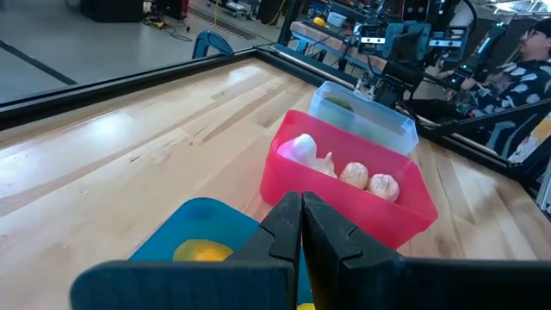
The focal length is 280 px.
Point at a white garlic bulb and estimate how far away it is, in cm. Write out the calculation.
Pixel: (381, 184)
Edge pixels: (370, 179), (399, 192)
Span in pixels = √((399 - 370)² + (192 - 179)²) = 32 px
Real span ≈ 3.9 cm
Depth = focal length × real span / span in pixels = 280 × 3.9 / 32 = 34.1 cm
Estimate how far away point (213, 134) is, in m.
0.38
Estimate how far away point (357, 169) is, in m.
0.36
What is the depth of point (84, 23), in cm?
286.1
